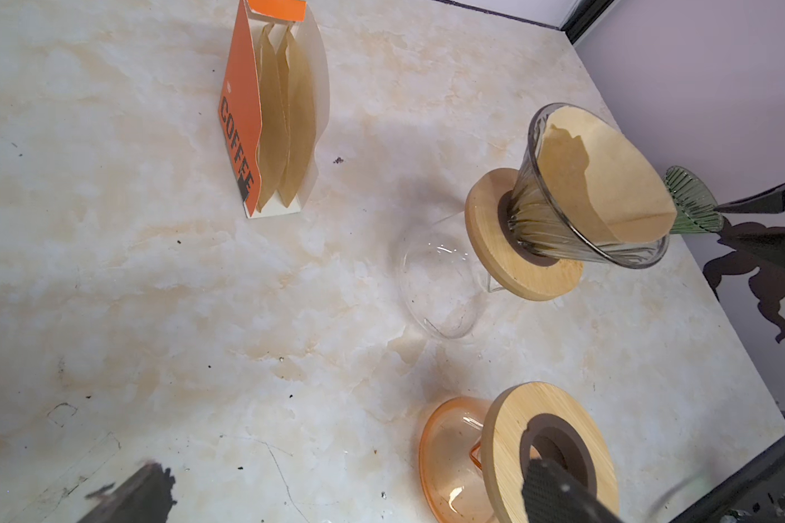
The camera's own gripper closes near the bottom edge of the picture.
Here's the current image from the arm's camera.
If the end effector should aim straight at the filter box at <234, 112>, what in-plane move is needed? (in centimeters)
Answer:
Left: 9.0 centimeters, up: 6.0 centimeters
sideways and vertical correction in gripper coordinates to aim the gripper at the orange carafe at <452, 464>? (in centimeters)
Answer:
Right: 9.2 centimeters, down: 18.5 centimeters
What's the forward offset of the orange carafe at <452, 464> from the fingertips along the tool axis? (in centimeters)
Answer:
15.1 centimeters
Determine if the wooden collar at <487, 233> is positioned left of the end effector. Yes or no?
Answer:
No
